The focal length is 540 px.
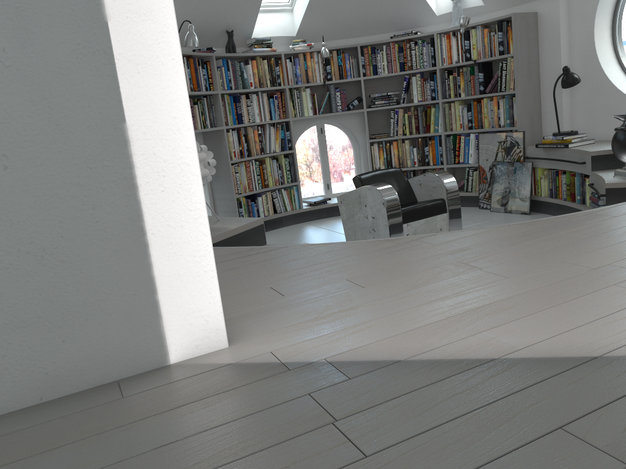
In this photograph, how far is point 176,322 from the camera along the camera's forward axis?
4.66 ft

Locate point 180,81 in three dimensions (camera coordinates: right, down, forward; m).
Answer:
(-0.33, -0.34, 1.35)

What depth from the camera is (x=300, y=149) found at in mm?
33006

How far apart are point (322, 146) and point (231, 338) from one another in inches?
225

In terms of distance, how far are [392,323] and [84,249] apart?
83 cm

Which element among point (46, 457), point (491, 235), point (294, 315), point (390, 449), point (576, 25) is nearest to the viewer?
point (390, 449)

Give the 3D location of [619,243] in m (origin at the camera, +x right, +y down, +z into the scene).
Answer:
(1.13, 0.09, 1.99)

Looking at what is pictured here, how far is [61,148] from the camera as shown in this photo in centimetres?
125

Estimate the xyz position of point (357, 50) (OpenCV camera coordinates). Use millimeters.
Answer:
(543, -2022, 6544)

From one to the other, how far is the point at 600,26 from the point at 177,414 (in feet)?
18.5

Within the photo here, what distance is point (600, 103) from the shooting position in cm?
535

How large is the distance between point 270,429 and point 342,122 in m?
6.17

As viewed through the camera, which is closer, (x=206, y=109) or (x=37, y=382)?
(x=37, y=382)

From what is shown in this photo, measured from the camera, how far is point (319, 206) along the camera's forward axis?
676 cm

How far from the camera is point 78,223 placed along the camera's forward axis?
4.22 ft

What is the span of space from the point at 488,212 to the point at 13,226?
5.46 metres

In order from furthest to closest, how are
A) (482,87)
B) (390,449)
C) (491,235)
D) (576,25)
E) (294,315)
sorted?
(482,87) → (576,25) → (491,235) → (294,315) → (390,449)

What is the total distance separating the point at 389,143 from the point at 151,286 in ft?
18.3

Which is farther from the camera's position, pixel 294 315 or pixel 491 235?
pixel 491 235

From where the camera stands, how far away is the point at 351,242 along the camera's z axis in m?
2.51

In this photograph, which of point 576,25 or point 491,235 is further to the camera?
point 576,25

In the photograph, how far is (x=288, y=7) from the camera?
647 cm

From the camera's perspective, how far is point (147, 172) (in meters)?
1.34
